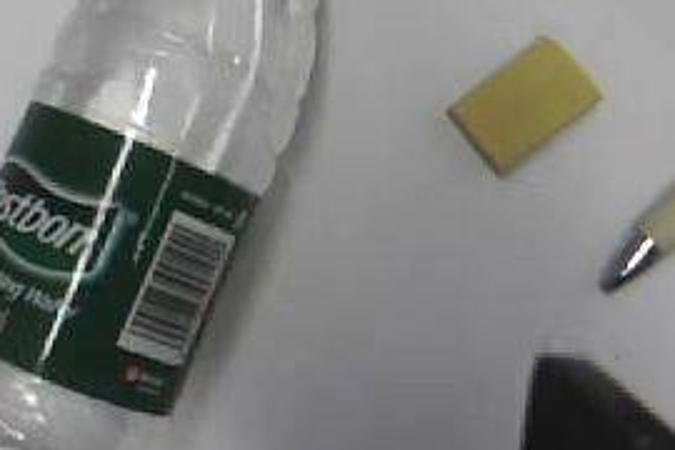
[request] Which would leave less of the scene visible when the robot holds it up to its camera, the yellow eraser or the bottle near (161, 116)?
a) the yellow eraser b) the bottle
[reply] b
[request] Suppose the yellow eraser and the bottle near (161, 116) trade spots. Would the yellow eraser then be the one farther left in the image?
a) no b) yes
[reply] b
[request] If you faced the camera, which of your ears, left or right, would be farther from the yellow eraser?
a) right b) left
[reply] a
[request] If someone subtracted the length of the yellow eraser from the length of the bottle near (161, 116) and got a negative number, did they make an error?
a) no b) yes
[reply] b
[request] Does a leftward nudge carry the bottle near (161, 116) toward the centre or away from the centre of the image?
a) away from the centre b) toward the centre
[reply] a
